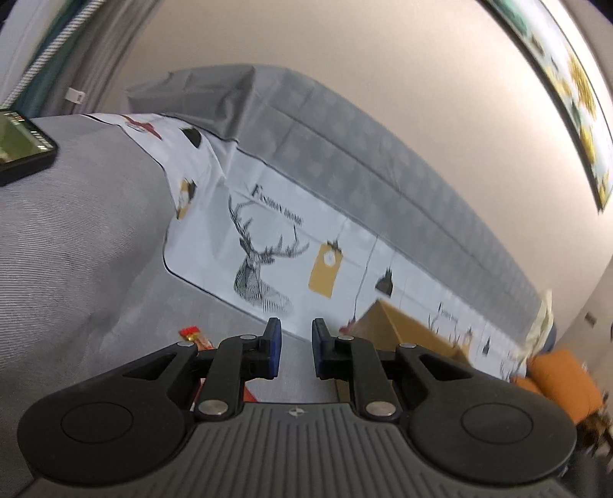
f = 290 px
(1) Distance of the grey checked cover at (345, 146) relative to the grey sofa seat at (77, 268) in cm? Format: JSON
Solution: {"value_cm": 61.6}
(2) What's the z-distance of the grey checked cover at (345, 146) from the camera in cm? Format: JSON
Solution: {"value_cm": 63.7}
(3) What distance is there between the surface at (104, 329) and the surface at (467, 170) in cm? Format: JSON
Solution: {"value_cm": 107.0}
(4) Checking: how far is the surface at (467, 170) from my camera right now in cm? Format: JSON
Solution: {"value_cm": 84.9}
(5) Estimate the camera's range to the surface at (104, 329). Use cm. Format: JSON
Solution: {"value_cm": 22.9}
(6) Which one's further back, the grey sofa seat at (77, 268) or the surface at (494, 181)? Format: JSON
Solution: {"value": "surface at (494, 181)"}
